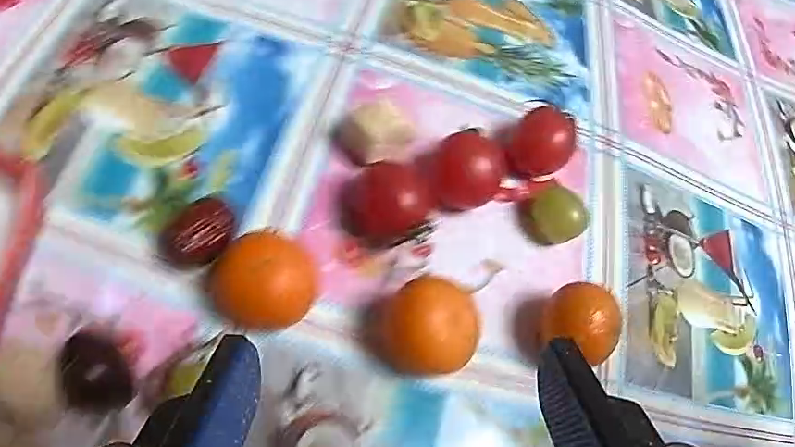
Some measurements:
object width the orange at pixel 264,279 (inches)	1.4
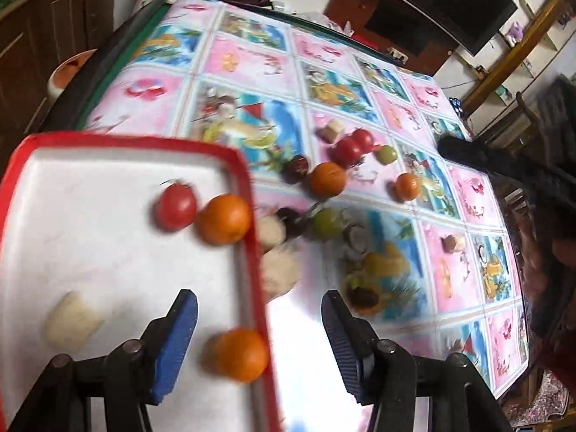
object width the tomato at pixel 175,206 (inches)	1.2
